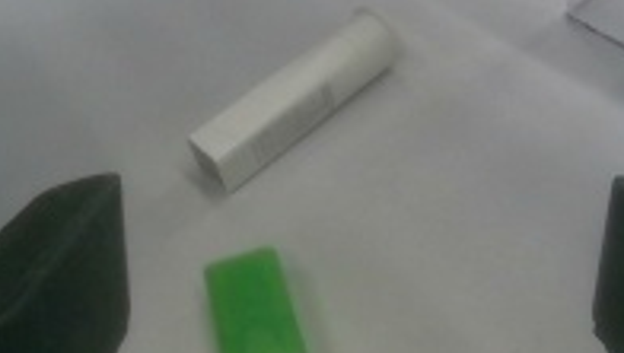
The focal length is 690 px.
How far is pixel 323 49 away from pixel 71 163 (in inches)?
4.30

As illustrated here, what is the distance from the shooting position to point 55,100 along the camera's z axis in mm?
300

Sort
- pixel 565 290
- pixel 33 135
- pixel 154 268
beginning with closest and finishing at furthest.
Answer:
pixel 565 290, pixel 154 268, pixel 33 135

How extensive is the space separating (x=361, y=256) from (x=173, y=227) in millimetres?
68

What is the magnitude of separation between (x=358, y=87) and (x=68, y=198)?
189 millimetres

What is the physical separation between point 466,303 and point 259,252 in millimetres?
65

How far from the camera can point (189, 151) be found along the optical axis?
269mm

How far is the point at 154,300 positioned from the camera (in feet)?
0.741

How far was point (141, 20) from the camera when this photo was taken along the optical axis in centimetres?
33.1

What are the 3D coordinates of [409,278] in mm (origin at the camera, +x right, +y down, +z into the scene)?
(30, 32, 219)

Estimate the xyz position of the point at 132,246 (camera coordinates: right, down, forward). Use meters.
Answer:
(-0.063, 0.025, 0.242)

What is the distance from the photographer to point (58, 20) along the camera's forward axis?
1.116ft

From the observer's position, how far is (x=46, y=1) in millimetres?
353

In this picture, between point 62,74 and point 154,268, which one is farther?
point 62,74

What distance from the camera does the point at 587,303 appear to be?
0.205 m

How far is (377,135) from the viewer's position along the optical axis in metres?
0.260

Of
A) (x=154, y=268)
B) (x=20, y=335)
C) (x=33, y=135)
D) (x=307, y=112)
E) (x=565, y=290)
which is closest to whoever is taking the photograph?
(x=20, y=335)

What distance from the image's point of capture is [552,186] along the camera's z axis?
0.768ft

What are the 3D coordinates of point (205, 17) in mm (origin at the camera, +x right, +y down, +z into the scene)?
(-51, -75, 325)

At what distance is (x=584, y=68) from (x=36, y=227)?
237mm

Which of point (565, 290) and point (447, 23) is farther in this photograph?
point (447, 23)

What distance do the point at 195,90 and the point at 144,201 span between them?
6.0 cm

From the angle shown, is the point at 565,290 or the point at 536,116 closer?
the point at 565,290
